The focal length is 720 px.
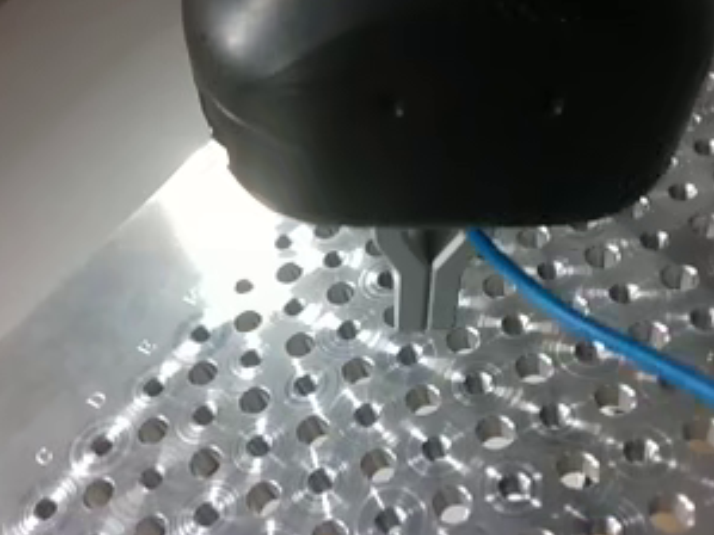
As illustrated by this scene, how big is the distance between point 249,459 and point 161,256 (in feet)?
0.284

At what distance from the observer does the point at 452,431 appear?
17.2 centimetres

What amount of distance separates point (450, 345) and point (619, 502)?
0.187 feet

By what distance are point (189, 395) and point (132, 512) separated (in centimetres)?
3.4

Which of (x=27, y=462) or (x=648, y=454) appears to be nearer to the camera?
(x=648, y=454)

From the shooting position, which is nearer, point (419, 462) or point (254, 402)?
point (419, 462)

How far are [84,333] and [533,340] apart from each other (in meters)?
0.135

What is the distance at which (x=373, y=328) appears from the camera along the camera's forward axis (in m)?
0.198

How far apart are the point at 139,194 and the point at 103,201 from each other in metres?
0.016

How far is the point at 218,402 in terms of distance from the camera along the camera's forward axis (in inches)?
7.65

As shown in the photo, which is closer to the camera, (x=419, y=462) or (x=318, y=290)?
(x=419, y=462)

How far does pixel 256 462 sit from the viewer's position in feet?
0.589

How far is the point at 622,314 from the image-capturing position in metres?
0.182

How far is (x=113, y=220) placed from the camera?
26.4 centimetres

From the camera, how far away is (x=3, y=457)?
0.200 m

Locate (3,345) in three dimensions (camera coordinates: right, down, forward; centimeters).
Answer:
(-11.1, 2.4, 23.0)

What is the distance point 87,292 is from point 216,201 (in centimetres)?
5.2

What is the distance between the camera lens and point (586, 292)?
188 mm

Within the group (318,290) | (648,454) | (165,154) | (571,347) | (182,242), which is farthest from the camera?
(165,154)

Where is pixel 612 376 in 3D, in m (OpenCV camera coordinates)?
(0.061, 0.026, 0.171)

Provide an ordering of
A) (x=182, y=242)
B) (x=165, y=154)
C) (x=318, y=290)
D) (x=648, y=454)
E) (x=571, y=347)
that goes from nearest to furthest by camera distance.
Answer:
1. (x=648, y=454)
2. (x=571, y=347)
3. (x=318, y=290)
4. (x=182, y=242)
5. (x=165, y=154)

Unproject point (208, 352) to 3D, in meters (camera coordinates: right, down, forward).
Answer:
(-0.042, 0.024, 0.207)

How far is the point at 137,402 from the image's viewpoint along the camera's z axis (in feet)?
0.661
